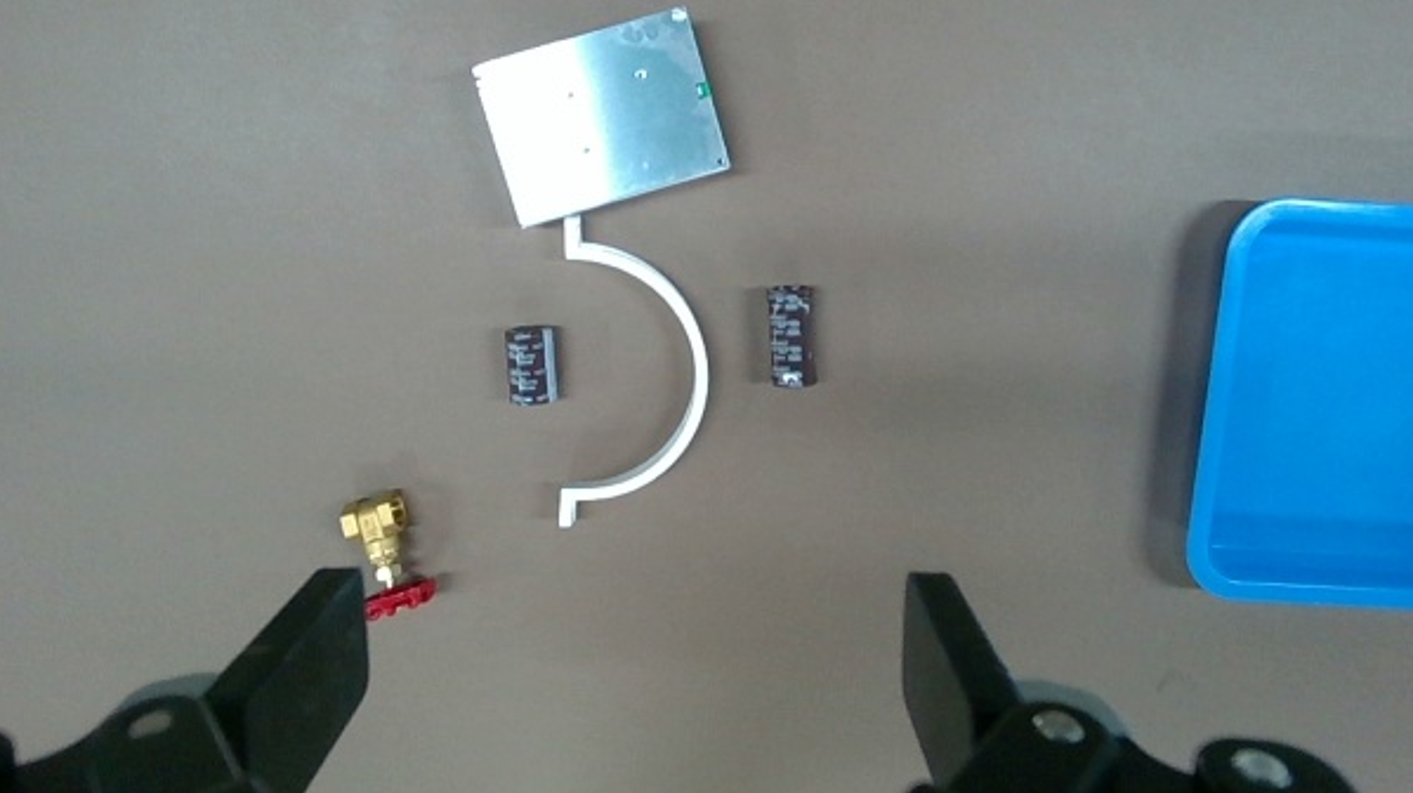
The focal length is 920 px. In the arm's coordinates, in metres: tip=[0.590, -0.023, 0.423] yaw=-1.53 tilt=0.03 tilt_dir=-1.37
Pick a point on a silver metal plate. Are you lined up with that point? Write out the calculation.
Silver metal plate: at (602, 119)
Spot straight below the gripper: (656, 318)
Offset right in the image ≈ -0.029 m
Offset up in the image ≈ 0.124 m
Image right, in the arm's axes = (cos(yaw), sin(yaw)) = (cos(-1.53), sin(-1.53)) = (0.041, -0.999)
Image up, in the arm's axes = (-sin(yaw), cos(yaw)) = (0.999, 0.041)
Move = offset right × image right + offset up × image up = -0.029 × (0.041, -0.999) + 0.124 × (0.999, 0.041) = (0.123, 0.034) m
New position = tip + move = (0.590, -0.023) + (0.123, 0.034) = (0.713, 0.011) m
Length of the move = √(0.123² + 0.034²) = 0.128 m
Lined up (within 0.02 m)? 0.128 ≥ 0.02, so no
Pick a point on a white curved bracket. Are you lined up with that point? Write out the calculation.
White curved bracket: at (586, 253)
Spot straight below the gripper: (656, 318)
Offset right in the image ≈ -0.042 m
Offset up in the image ≈ 0.045 m
Image right, in the arm's axes = (cos(yaw), sin(yaw)) = (cos(-1.53), sin(-1.53)) = (0.041, -0.999)
Image up, in the arm's axes = (-sin(yaw), cos(yaw)) = (0.999, 0.041)
Move = offset right × image right + offset up × image up = -0.042 × (0.041, -0.999) + 0.045 × (0.999, 0.041) = (0.043, 0.044) m
New position = tip + move = (0.590, -0.023) + (0.043, 0.044) = (0.633, 0.021) m
Length of the move = √(0.043² + 0.044²) = 0.062 m
Lined up (within 0.02 m)? 0.062 ≥ 0.02, so no
